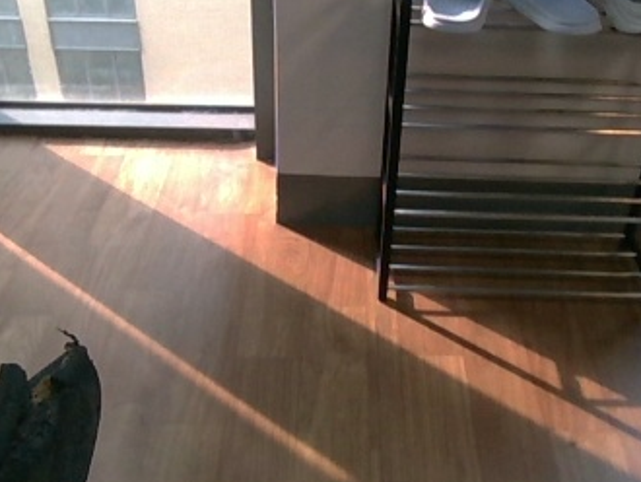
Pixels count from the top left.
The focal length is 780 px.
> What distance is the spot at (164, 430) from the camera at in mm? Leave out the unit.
1041
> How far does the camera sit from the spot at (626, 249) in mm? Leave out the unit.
1366
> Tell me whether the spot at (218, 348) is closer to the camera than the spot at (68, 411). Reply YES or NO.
NO
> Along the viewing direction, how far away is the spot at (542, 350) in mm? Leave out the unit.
1150
